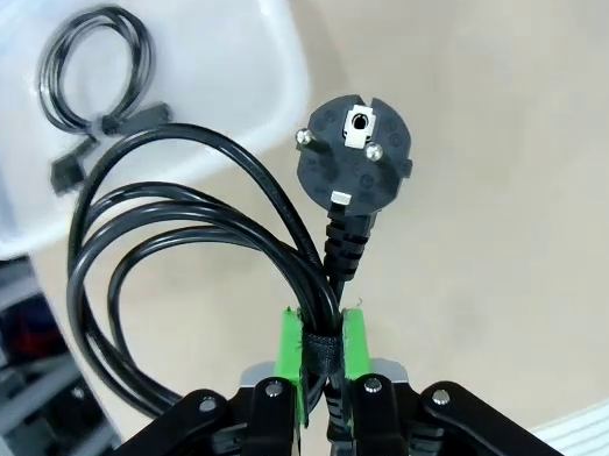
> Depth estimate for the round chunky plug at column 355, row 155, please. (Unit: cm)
About 12.0 cm
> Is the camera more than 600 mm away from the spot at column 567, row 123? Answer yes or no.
No
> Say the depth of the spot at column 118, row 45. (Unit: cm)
About 34.9 cm
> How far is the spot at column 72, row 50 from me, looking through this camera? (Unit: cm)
About 35.3 cm
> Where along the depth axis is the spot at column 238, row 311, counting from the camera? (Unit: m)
About 0.392 m
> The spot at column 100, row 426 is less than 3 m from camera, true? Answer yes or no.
Yes
